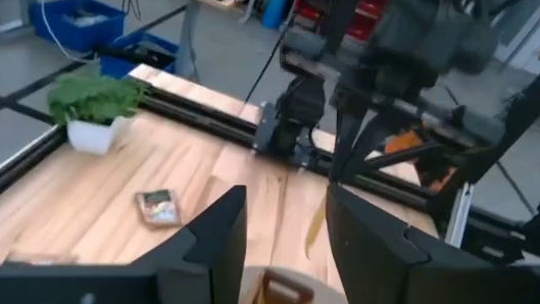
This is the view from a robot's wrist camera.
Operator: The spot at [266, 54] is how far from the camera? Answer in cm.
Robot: 352.3 centimeters.
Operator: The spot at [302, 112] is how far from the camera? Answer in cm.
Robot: 62.7 centimeters.
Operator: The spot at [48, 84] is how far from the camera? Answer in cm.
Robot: 197.7 centimeters.
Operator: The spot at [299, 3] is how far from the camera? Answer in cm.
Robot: 400.0 centimeters.
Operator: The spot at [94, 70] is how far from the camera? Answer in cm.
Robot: 224.6 centimeters.
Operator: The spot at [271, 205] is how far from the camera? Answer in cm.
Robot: 59.4 centimeters.
